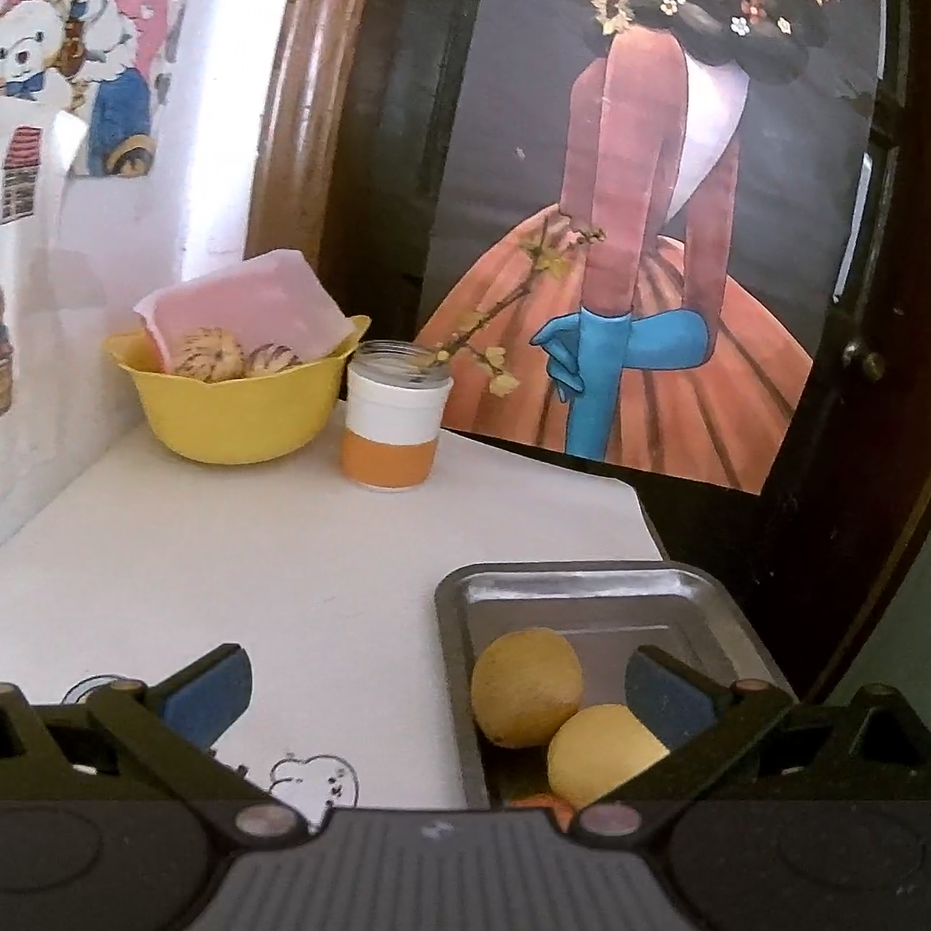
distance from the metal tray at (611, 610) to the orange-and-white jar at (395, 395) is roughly 0.220 meters
